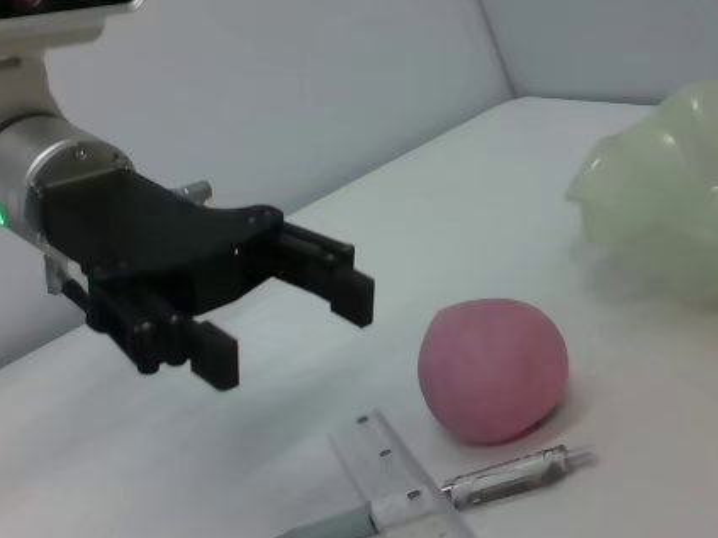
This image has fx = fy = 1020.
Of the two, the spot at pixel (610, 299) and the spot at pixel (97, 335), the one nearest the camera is the spot at pixel (610, 299).
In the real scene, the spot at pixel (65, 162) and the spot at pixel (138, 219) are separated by 48 millimetres, point to point.
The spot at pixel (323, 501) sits 470 millimetres from the camera.
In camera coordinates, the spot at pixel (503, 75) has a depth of 963 millimetres.
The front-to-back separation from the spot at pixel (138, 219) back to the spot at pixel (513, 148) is 422 millimetres.
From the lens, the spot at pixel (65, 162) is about 428 millimetres away.
